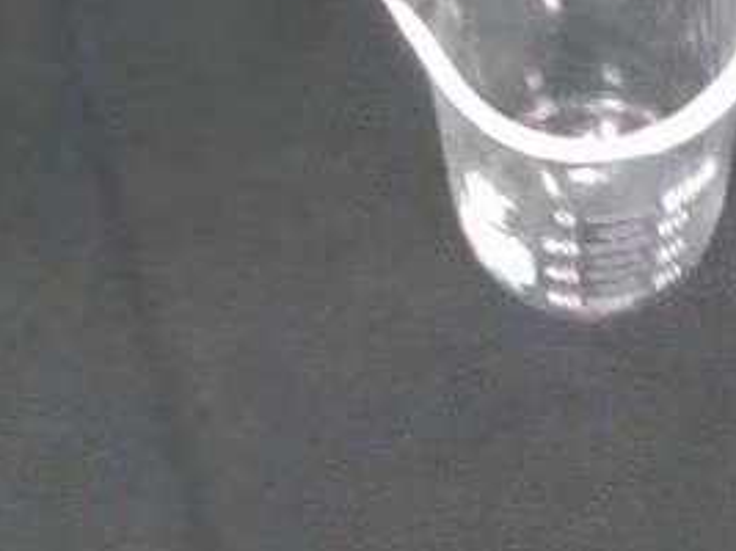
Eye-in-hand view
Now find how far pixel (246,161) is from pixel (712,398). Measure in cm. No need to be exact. approximately 10 cm
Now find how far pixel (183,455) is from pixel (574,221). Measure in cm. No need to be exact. approximately 9 cm
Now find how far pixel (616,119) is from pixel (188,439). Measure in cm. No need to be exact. approximately 10 cm
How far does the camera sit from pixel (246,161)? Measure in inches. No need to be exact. approximately 13 in
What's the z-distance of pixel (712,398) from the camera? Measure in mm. approximately 305 mm
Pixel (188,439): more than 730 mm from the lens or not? no
